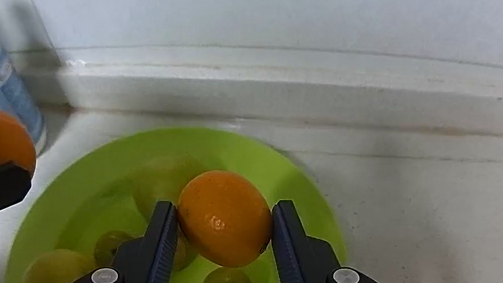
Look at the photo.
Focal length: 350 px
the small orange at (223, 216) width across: 3.4 cm
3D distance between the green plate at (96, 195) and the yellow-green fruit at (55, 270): 8.2 cm
